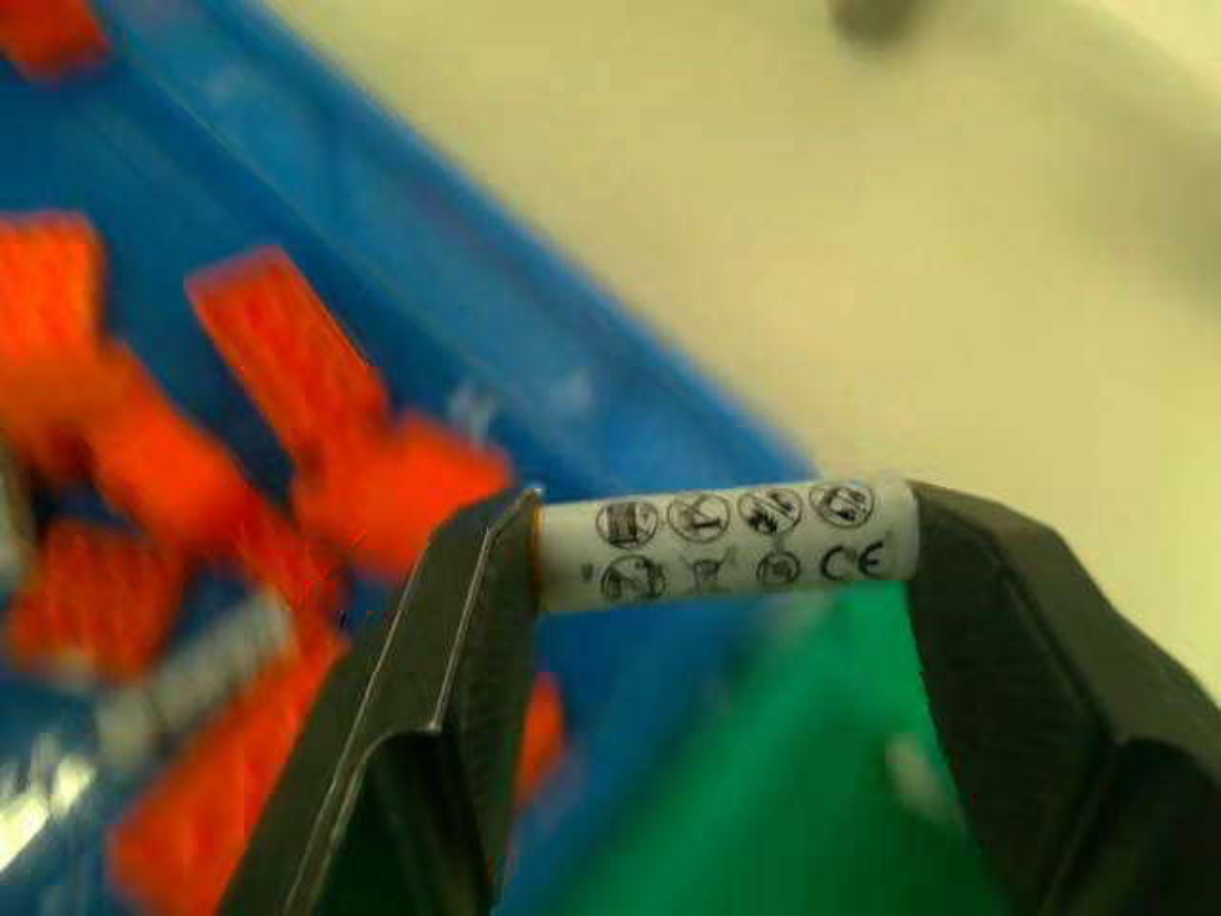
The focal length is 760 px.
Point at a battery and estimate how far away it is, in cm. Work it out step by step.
Location: (725, 542)
Edges: (537, 559), (915, 524)
Span in the image = √((915 − 537)² + (559 − 524)²) = 380 px
True span ≈ 4.4 cm
Depth = focal length × true span ÷ span in the image = 760 × 4.4 ÷ 380 = 8.8 cm
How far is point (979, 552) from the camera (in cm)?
7.3
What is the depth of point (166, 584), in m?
0.17
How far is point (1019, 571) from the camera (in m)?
0.07
